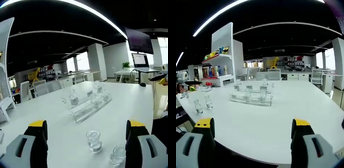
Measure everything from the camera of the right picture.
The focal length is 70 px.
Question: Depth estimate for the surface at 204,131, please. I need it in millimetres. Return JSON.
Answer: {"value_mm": 54}

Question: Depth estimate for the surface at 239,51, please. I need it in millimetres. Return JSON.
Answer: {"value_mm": 3493}

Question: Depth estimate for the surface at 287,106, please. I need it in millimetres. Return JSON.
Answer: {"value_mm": 425}

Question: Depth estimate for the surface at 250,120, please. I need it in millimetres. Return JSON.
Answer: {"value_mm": 320}

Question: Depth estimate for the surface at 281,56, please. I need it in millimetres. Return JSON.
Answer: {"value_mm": 5689}

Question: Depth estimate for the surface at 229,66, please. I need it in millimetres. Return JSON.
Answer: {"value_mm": 1304}

